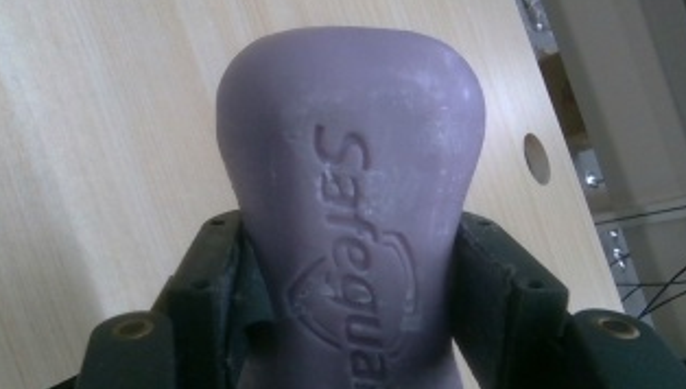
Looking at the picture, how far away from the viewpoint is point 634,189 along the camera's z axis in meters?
1.284

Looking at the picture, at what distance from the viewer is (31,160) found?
0.156 meters

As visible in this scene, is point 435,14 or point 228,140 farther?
point 435,14

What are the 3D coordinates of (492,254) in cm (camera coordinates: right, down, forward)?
(2.4, 1.0, 7.9)

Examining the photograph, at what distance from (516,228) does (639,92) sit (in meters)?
1.054

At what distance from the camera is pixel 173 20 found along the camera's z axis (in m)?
0.211

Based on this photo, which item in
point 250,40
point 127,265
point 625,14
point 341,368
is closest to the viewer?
point 341,368

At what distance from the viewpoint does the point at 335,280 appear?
0.247ft

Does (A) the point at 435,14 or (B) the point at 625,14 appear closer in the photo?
(A) the point at 435,14

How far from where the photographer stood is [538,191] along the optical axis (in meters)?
0.439

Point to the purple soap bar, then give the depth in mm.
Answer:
(350,224), 73 mm

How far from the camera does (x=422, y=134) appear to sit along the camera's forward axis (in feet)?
0.237

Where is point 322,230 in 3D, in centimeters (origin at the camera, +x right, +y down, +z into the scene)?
(-0.3, 0.6, 7.3)

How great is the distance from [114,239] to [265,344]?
4.53 inches

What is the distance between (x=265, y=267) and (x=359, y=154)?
0.082ft

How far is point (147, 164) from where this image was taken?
0.608 ft

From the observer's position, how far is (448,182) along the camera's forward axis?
7.6cm

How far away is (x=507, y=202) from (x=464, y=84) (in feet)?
1.107
